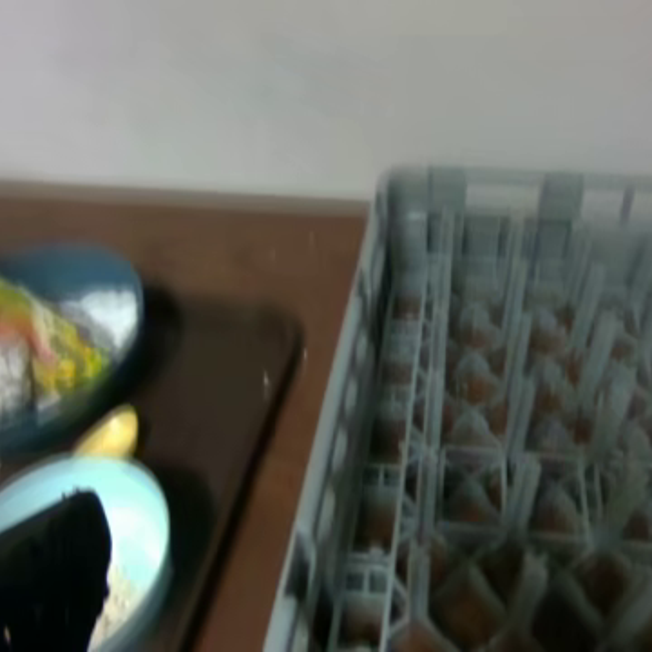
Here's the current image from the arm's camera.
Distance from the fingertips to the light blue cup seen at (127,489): 12 inches.
